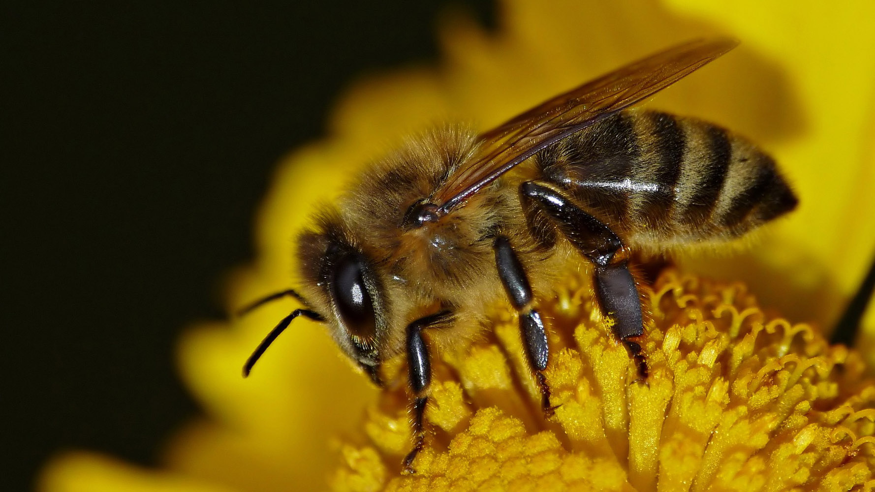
Question: How much distance lies between the point at (874, 160) and the honey bee near (528, 222), point to point?
Answer: 1.3 cm

Question: How far is the point at (751, 176) to the point at (596, 260)?
Answer: 0.4 cm

Question: how far away is the honey bee from the camera in this shot
Answer: 3.7 cm

